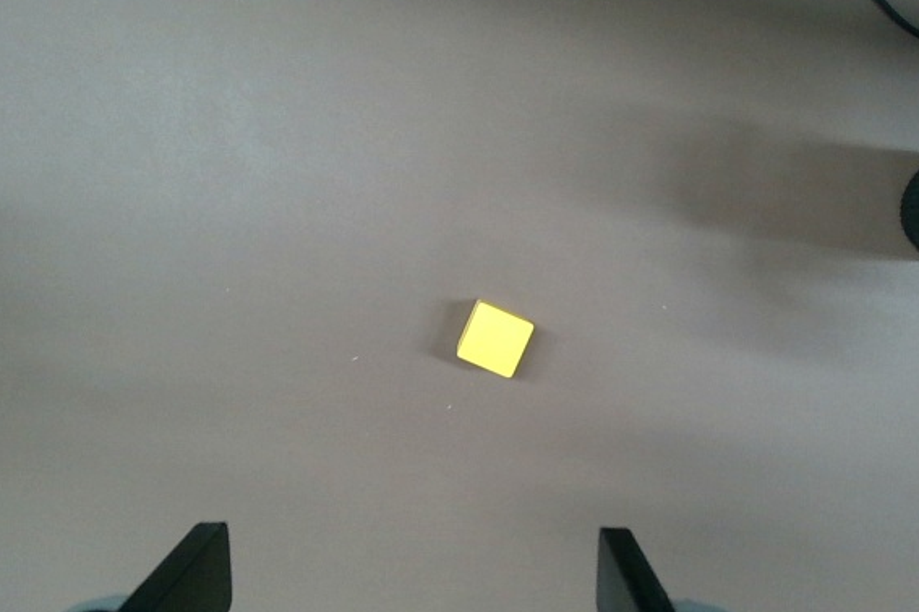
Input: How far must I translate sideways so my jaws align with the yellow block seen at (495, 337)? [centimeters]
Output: 4.3 cm to the right
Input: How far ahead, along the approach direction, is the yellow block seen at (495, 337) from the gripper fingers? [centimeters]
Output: about 36.3 cm
